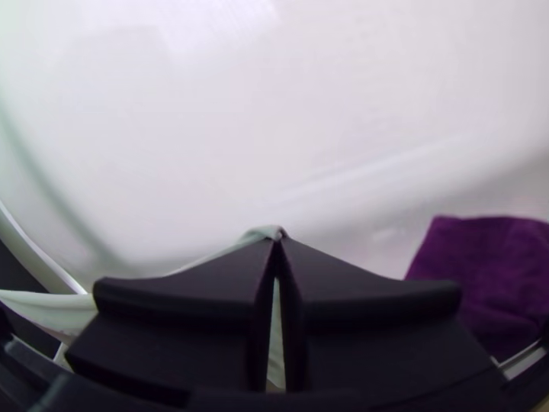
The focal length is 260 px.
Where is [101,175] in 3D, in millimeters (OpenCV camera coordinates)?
(-383, -57, 487)

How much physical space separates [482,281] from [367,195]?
0.254 meters

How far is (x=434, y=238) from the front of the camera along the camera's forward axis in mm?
321

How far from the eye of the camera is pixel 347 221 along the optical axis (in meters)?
0.487

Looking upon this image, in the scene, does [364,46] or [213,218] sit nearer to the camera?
[364,46]

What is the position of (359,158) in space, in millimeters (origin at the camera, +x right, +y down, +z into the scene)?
(136, -74, 398)

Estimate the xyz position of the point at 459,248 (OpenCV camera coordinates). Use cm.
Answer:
(24.3, 6.4, 28.2)

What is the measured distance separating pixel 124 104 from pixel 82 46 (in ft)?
0.480

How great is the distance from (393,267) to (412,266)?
244 millimetres

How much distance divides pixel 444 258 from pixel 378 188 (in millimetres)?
180

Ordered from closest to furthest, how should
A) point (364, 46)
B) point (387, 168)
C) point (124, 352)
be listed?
point (124, 352)
point (364, 46)
point (387, 168)

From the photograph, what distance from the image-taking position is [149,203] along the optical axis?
20.49 inches

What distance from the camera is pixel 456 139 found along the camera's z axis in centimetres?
35.1

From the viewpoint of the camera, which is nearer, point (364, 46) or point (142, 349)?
point (142, 349)

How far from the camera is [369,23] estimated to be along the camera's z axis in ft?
0.863

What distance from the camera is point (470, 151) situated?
14.13 inches

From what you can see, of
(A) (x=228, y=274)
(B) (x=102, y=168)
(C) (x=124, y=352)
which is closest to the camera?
(C) (x=124, y=352)

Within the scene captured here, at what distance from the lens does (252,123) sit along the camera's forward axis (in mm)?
381

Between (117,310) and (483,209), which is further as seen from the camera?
(483,209)

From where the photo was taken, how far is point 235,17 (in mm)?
278

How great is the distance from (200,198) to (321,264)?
45.4cm

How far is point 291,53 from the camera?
0.306 metres

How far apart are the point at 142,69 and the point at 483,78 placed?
0.544m
